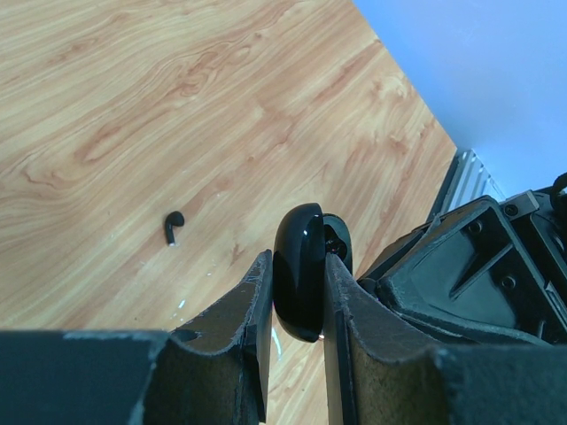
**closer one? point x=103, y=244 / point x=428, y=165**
point x=103, y=244

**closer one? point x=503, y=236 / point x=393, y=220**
point x=503, y=236

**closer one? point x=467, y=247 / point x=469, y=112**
point x=467, y=247

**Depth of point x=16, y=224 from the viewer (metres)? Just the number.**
0.293

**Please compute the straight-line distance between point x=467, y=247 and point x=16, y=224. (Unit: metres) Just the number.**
0.308

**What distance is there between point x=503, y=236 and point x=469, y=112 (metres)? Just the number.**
0.656

